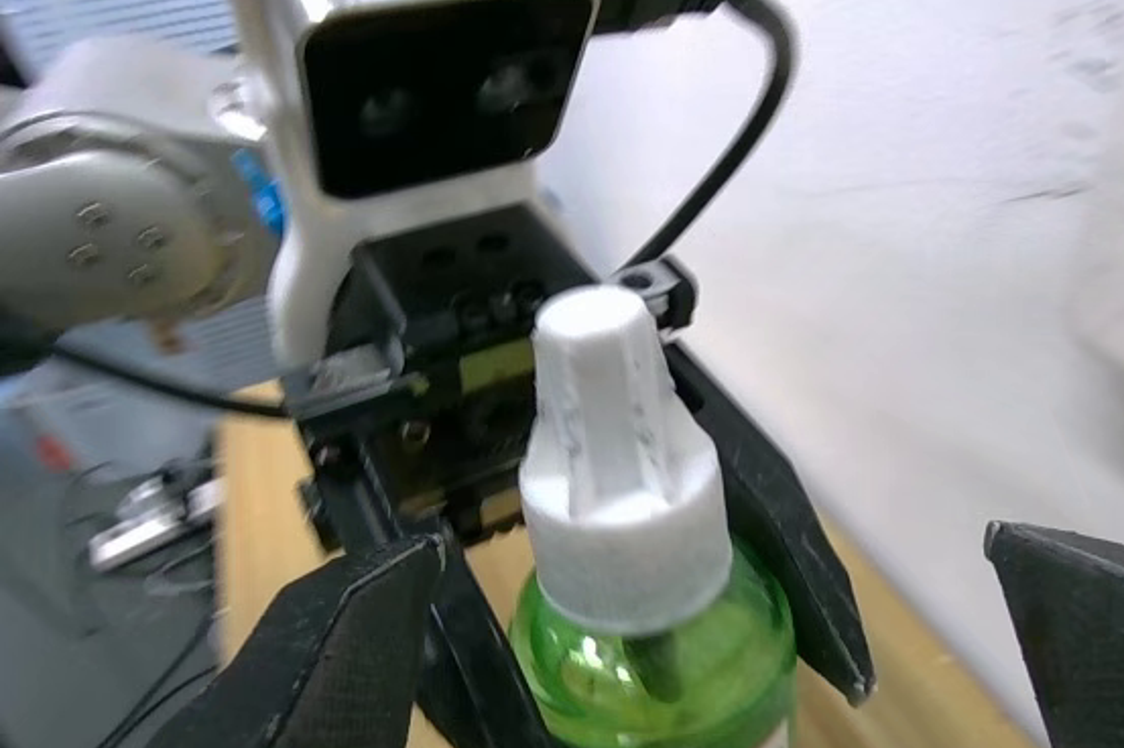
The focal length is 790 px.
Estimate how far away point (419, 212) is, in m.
0.146
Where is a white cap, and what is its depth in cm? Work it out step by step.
Position in the image: (620, 478)
Endpoints: (593, 288), (642, 632)
Size in the image = sqrt((642 - 593)^2 + (632 - 288)^2) = 347 px
True size: about 4.4 cm
Distance = focal length * true size / size in the image = 790 * 4.4 / 347 = 10.0 cm
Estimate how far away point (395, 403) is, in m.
0.136
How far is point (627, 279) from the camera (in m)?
0.153
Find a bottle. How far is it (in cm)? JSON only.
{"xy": [653, 635], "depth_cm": 10.5}
